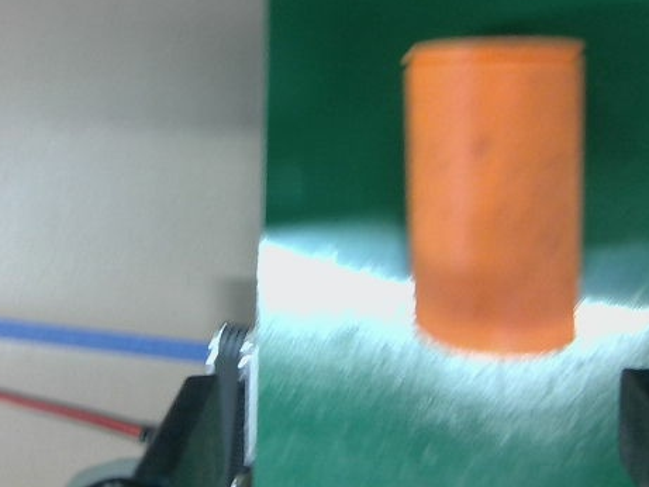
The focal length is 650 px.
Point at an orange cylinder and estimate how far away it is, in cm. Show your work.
Location: (493, 104)
Opposite edges: (407, 194), (580, 194)
Size in the image = 580 − 407 = 173 px
True size ≈ 4.6 cm
Distance from the camera = focal length × true size ÷ size in the image = 650 × 4.6 ÷ 173 = 17.3 cm
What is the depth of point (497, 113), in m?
0.162
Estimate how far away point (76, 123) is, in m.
0.290
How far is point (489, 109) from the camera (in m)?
0.162
